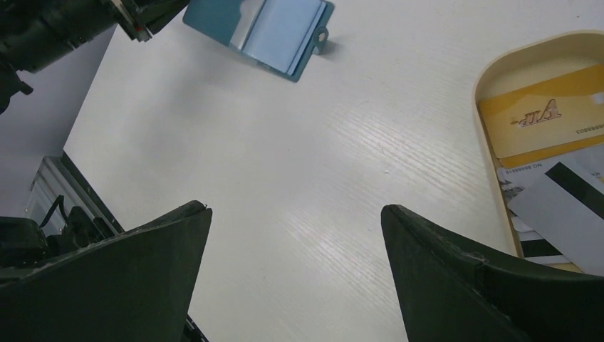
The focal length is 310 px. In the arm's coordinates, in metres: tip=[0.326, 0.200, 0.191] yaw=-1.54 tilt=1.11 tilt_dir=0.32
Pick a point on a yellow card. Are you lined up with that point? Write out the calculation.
Yellow card: at (546, 115)
Where the gripper would land if lowered straight down: (386, 213)
Offset right in the image ≈ 0.134 m
Offset up in the image ≈ 0.077 m
Image right, in the arm's axes = (cos(yaw), sin(yaw)) = (cos(-1.54), sin(-1.54)) = (0.031, -1.000)
Image up, in the arm's axes = (-sin(yaw), cos(yaw)) = (1.000, 0.031)
Move = offset right × image right + offset up × image up = 0.134 × (0.031, -1.000) + 0.077 × (1.000, 0.031) = (0.081, -0.132) m
Goal = tip + move = (0.326, 0.200) + (0.081, -0.132) = (0.407, 0.068) m
Length of the move = √(0.081² + (-0.132)²) = 0.155 m
Lined up (within 0.02 m)? 0.155 ≥ 0.02, so no
